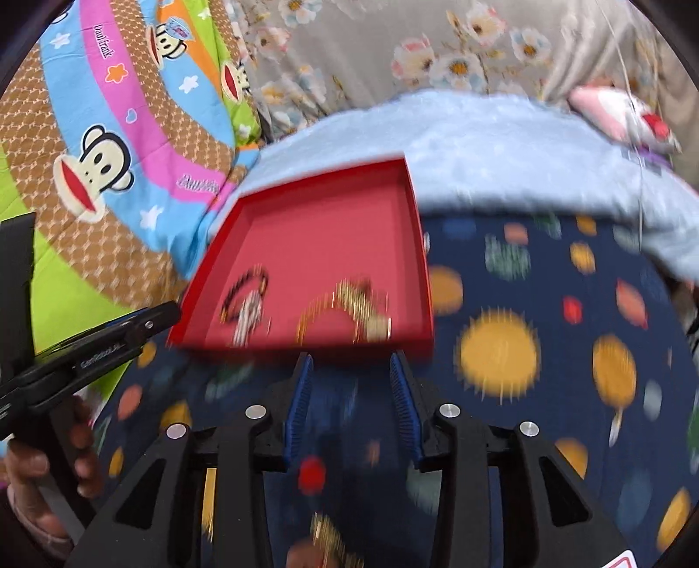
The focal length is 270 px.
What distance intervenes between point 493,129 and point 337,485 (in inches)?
30.07

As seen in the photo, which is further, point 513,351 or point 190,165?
point 190,165

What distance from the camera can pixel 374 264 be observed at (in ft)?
0.89

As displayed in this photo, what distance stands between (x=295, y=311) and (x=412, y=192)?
16.6 centimetres

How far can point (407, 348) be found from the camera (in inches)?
7.06

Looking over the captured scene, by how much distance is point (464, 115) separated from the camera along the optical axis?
65.9 centimetres

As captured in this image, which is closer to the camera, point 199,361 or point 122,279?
point 199,361

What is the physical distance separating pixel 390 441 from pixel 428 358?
6.8 centimetres

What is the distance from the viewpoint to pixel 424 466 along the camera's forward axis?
0.06m

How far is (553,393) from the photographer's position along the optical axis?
0.14 metres

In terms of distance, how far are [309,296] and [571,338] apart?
24.6 centimetres

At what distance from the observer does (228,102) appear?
0.70 metres

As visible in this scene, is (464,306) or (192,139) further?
(192,139)

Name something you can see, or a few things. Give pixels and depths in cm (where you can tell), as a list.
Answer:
- pink plush (625, 116)
- navy dotted cloth (546, 372): 15.6 cm
- dark bead bracelet (245, 291)
- red tray (420, 245)

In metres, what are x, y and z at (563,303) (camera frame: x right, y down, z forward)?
(0.194, 0.008, 0.191)

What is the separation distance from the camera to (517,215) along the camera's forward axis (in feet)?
0.99

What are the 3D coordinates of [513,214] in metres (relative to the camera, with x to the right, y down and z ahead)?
(0.217, -0.107, 0.305)

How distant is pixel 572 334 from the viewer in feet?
0.55
